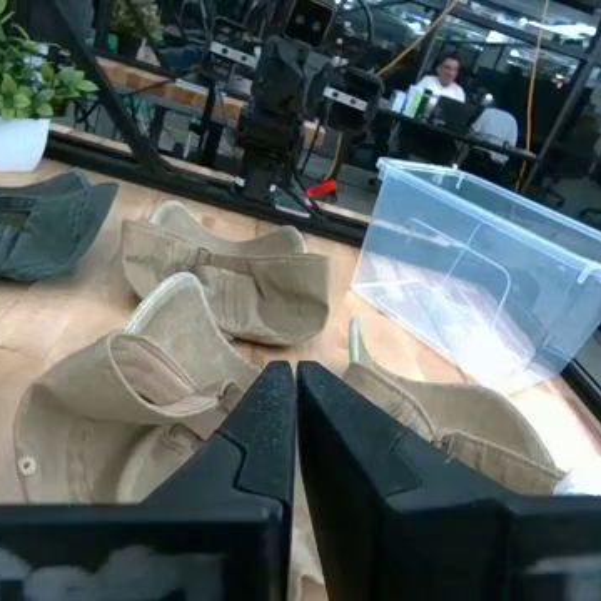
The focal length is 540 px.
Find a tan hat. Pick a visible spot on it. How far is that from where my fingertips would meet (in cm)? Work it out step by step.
Where the fingertips would meet: at (305, 393), depth ≈ 10.9 cm
Tan hat: at (264, 277), depth ≈ 52.6 cm
Forward = object depth − fingertip depth = 52.6 − 10.9 = 41.7 cm
Right of the fingertips ≈ 0.1 cm
Down from the fingertips ≈ -4.0 cm
Distance = √(forward² + right² + down²) = √(41.7² + 0.1² + (-4.0)²) = 41.9 cm
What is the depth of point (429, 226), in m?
0.54
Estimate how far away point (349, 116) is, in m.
0.58
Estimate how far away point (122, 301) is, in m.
0.46
